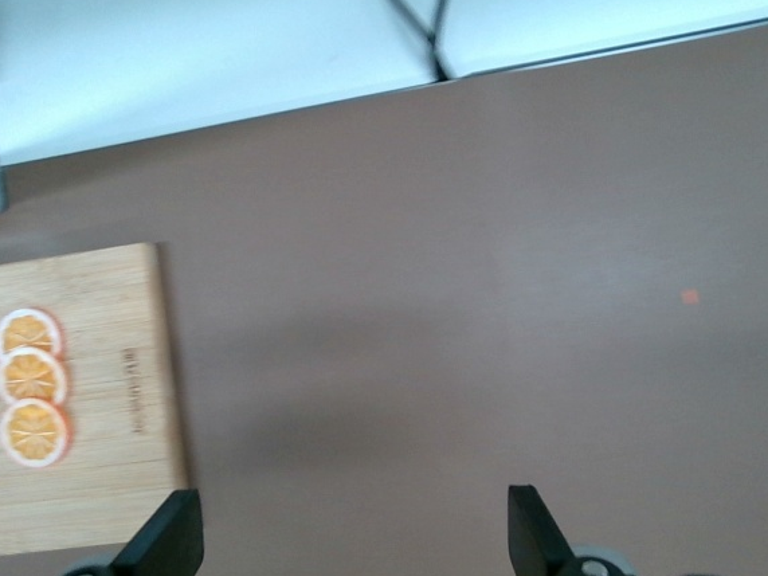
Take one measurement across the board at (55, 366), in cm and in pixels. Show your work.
Real size: about 23.6 cm
Endpoints: (44, 259), (74, 546)
Size in the image = sqrt((74 - 44)^2 + (546 - 259)^2) = 289 px
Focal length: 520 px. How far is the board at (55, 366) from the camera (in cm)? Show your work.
Depth = focal length * real size / size in the image = 520 * 23.6 / 289 = 42.5 cm
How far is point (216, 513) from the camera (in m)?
0.425
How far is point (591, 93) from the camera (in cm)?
39.8
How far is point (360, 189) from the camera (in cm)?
41.5
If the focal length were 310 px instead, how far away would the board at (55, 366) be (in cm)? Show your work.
Depth = focal length * real size / size in the image = 310 * 23.6 / 289 = 25.3 cm
